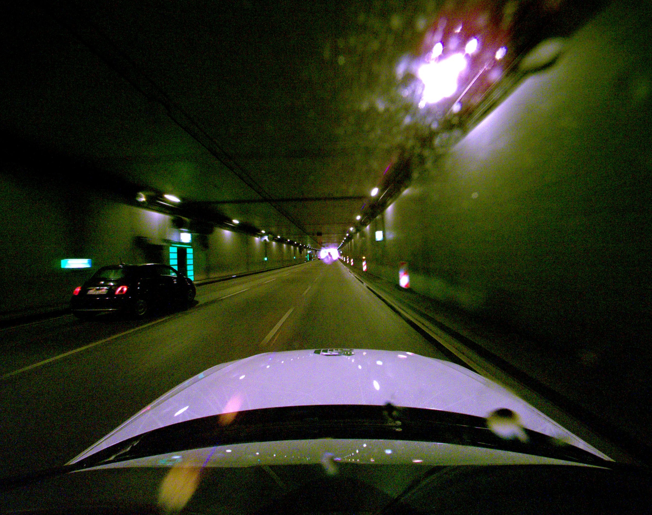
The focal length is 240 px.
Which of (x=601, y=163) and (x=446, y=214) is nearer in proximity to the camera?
(x=601, y=163)

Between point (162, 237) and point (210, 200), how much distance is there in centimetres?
323

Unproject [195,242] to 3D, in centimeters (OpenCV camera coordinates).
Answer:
(-916, -89, 1651)

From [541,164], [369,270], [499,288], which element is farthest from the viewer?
[369,270]

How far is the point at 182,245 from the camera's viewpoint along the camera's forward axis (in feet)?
49.8

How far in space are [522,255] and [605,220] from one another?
4.30 feet

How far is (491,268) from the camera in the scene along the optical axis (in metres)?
4.92

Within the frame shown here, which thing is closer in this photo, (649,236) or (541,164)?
(649,236)

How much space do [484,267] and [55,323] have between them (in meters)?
9.95

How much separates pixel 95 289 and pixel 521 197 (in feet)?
29.1

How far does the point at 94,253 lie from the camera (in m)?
9.52

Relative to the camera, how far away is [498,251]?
469 cm

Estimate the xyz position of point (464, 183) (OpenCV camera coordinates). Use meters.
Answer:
(3.18, -1.69, 5.79)

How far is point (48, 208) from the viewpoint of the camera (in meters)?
8.03

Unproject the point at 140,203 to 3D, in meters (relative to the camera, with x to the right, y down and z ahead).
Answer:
(-9.26, -2.52, 11.88)

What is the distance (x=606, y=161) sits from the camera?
281 cm

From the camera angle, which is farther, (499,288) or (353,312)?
(353,312)

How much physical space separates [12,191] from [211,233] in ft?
33.1

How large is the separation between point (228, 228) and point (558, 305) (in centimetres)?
2234

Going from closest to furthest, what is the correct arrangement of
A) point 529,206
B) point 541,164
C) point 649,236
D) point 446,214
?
point 649,236 → point 541,164 → point 529,206 → point 446,214

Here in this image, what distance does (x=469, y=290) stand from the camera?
5739 mm

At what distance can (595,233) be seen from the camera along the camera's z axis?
295 cm

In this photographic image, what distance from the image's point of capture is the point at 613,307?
2.78 m
